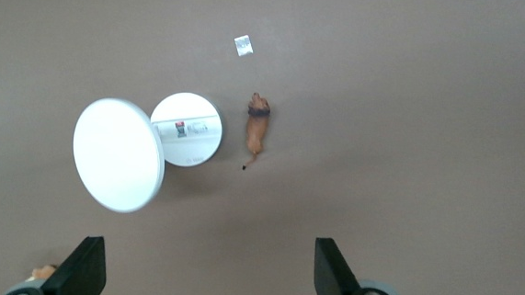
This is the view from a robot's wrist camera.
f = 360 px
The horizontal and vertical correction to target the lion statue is five centimetres to the right and zero centimetres up.
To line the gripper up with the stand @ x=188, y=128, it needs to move six centimetres to the left.
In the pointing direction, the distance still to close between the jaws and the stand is forty-one centimetres.
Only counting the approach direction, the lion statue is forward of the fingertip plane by thirty-eight centimetres.
